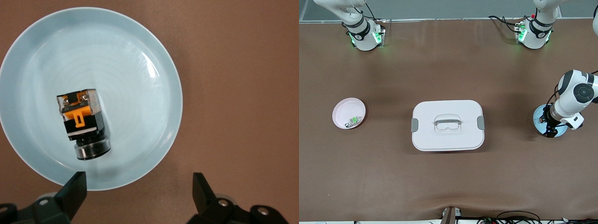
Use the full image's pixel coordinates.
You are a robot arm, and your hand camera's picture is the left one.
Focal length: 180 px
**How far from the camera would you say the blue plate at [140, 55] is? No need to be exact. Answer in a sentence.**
Measured from the camera, the blue plate at [140, 55] is 19 cm away.

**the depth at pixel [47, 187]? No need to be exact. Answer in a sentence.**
Measured from the camera, pixel [47, 187] is 21 cm away.

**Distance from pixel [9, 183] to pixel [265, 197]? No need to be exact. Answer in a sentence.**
The straight-line distance between pixel [265, 197] and pixel [9, 183] is 31 cm.

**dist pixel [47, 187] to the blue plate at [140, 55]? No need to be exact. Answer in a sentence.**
The straight-line distance between pixel [47, 187] and the blue plate at [140, 55] is 19 cm.

